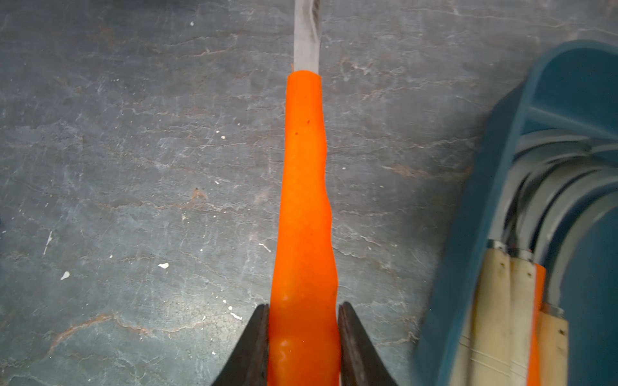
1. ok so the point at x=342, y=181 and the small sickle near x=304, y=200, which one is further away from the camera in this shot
the point at x=342, y=181
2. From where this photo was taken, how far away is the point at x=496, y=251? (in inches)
7.2in
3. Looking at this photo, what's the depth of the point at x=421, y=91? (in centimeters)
25.9cm
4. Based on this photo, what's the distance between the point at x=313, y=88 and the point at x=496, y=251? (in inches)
7.9in
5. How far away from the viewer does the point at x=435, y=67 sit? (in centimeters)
26.3cm
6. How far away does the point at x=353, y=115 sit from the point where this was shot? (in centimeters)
25.9cm
